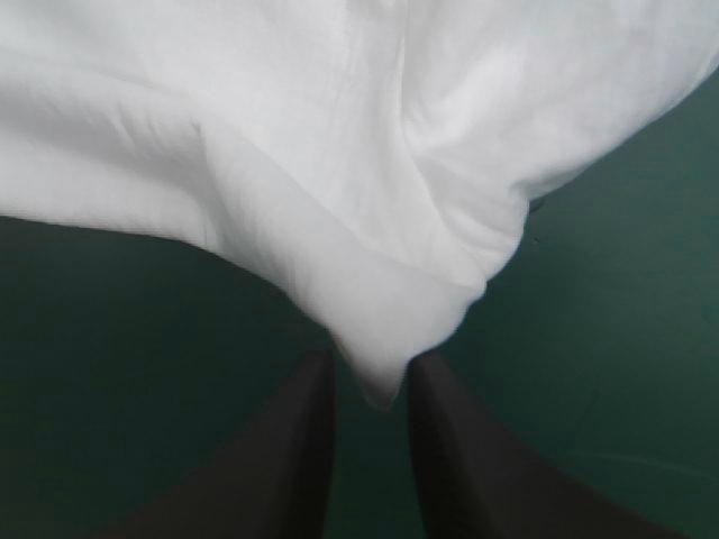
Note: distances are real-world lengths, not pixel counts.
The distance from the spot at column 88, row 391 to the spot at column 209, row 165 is 10.9 cm.
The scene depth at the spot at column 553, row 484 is 7.0 cm.
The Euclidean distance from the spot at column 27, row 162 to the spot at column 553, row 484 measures 18.6 cm.
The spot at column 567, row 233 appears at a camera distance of 18.0 cm.
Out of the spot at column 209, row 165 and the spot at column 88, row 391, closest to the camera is the spot at column 209, row 165.
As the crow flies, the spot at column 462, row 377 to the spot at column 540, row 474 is 12.2 cm.
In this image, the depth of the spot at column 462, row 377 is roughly 19.4 cm.
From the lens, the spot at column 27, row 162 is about 18.6 cm away.
